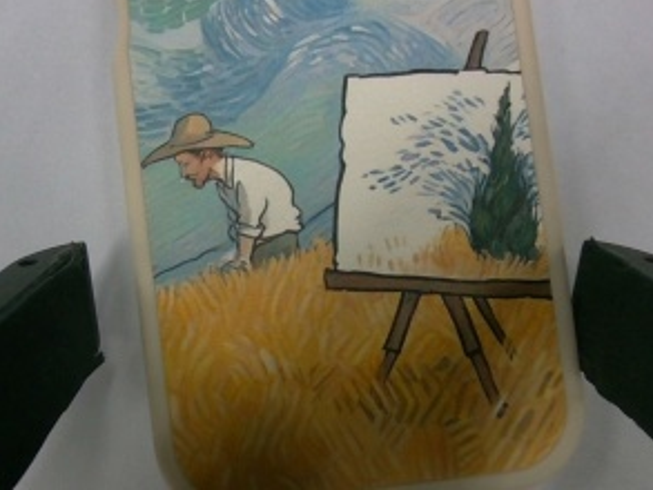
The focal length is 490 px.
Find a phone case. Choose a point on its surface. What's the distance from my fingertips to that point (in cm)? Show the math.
Where the fingertips would meet: pixel (333, 255), depth ≈ 11.4 cm
Phone case: pixel (353, 281), depth ≈ 9.1 cm
Forward = object depth - fingertip depth = 9.1 - 11.4 = -2.3 cm
Right of the fingertips ≈ 0.2 cm
Down from the fingertips ≈ 0.4 cm
Straight-line distance = √(forward² + right² + down²) = √((-2.3)² + 0.2² + 0.4²) = 2.3 cm
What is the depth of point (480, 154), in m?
0.09
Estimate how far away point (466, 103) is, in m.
0.09
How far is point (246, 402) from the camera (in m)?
0.09
